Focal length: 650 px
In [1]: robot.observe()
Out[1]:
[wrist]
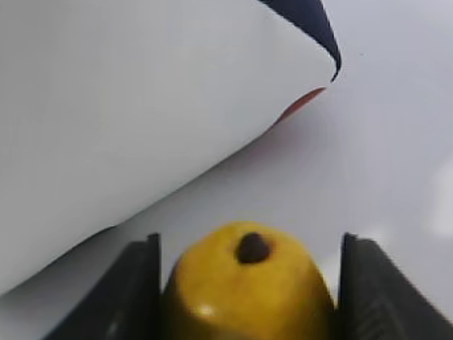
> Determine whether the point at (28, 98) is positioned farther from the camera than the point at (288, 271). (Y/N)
Y
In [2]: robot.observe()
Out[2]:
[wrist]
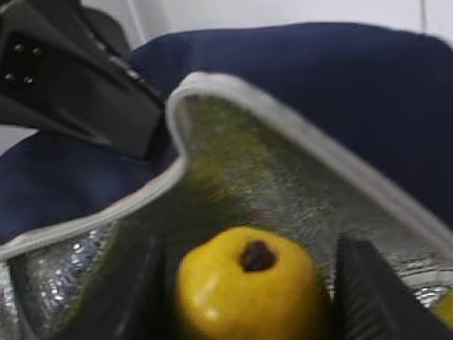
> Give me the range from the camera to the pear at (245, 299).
around 10.0 cm
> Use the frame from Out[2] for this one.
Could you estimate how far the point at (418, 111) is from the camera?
around 18.8 cm
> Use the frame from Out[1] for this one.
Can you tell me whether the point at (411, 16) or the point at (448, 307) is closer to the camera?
the point at (448, 307)
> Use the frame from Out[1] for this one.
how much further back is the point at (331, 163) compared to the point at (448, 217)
around 3.3 cm
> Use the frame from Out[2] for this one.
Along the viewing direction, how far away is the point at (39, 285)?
around 24.8 cm
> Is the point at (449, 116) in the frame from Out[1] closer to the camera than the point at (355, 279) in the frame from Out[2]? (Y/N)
N
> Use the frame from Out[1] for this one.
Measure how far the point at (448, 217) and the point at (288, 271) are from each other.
around 11.5 cm
